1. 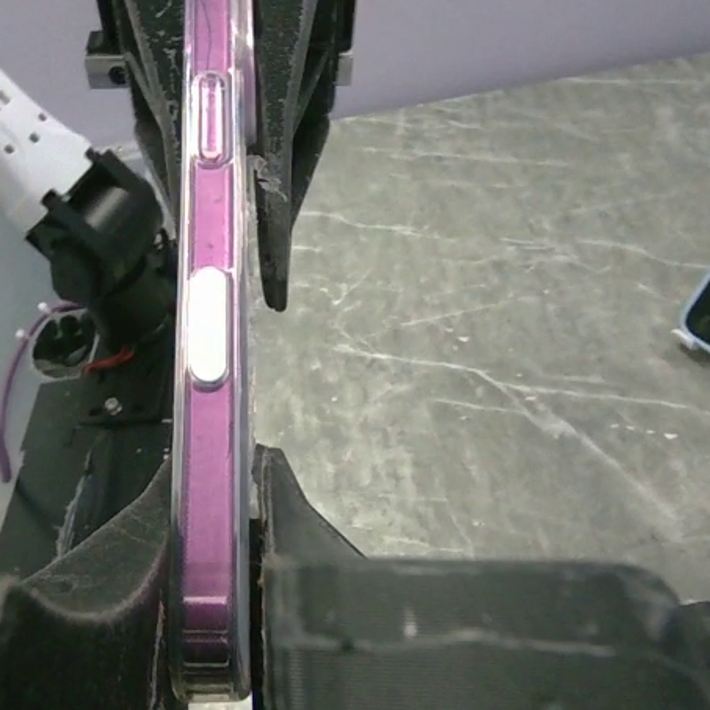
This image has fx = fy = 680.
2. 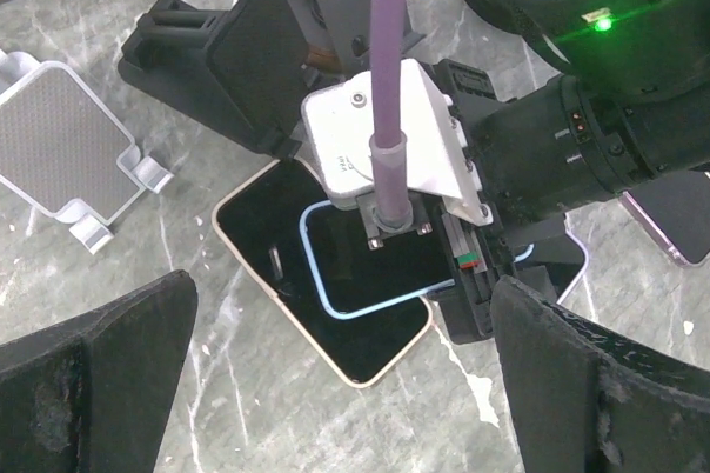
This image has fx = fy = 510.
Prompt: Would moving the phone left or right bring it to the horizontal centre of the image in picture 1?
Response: right

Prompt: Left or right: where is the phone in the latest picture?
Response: right

